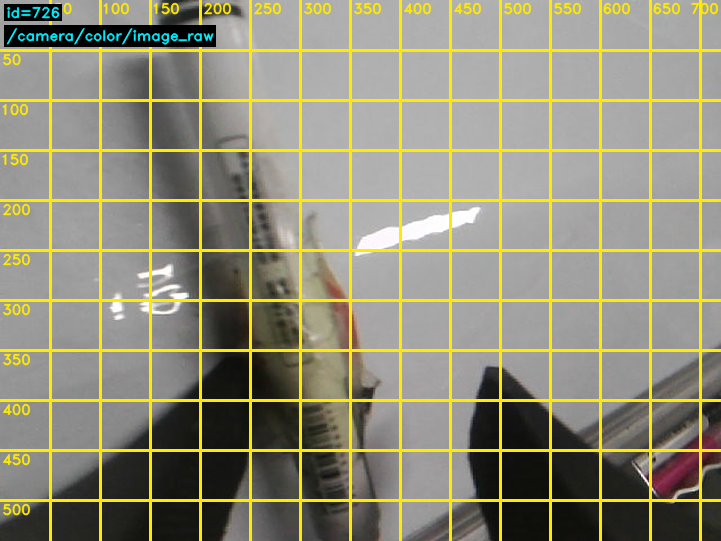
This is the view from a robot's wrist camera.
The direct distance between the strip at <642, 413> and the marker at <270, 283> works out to 16 centimetres.
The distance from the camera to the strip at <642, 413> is 20 centimetres.
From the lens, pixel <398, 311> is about 14 centimetres away.
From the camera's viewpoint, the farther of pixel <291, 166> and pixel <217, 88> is pixel <291, 166>.
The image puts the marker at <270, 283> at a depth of 10 centimetres.
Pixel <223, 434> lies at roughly 9 centimetres from the camera.
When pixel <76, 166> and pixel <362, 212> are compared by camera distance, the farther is pixel <362, 212>.
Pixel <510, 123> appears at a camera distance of 15 centimetres.
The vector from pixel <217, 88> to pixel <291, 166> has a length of 3 centimetres.
